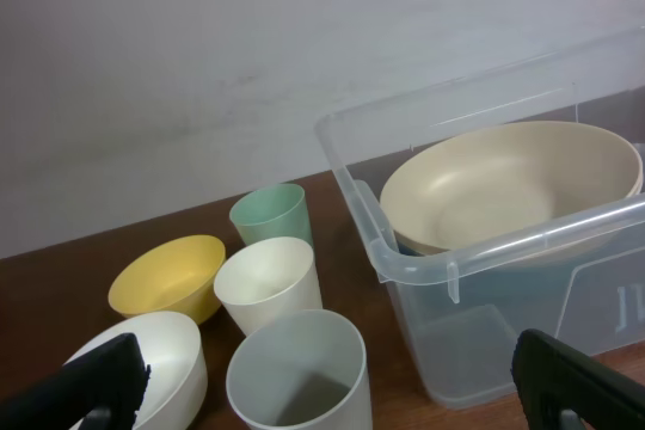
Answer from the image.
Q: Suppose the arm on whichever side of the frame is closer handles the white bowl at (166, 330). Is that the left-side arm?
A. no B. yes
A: B.
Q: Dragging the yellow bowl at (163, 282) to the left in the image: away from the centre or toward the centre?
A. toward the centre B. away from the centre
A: B.
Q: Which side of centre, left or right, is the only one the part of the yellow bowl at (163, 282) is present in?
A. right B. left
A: B.
